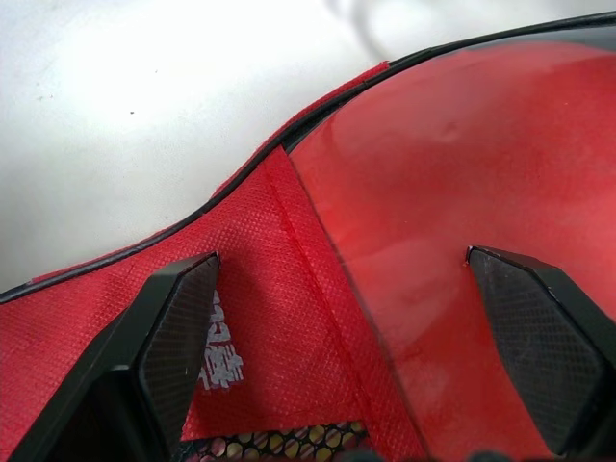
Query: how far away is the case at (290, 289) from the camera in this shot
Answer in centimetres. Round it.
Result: 11 centimetres.
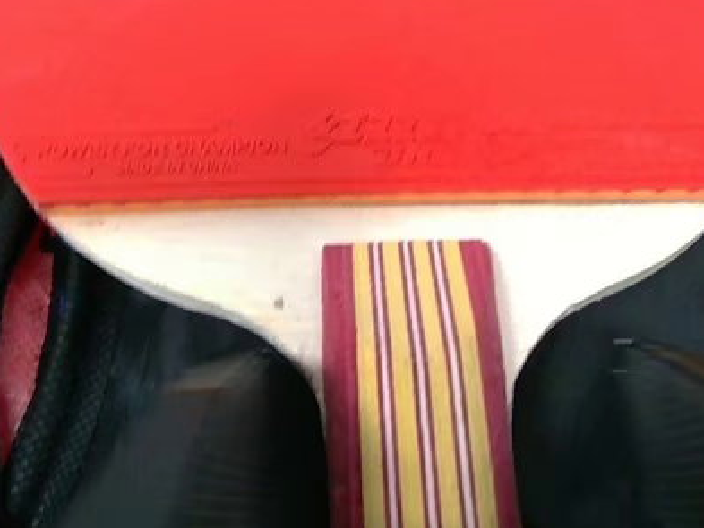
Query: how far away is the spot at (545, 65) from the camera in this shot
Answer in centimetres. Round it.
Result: 12 centimetres.
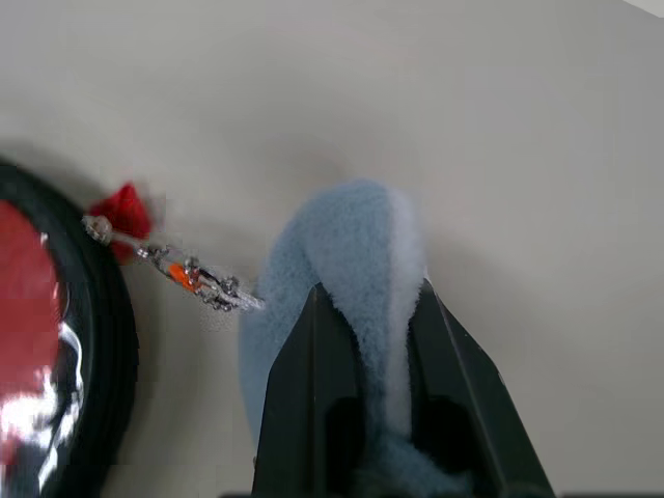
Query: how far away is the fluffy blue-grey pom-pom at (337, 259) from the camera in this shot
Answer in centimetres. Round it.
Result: 8 centimetres.
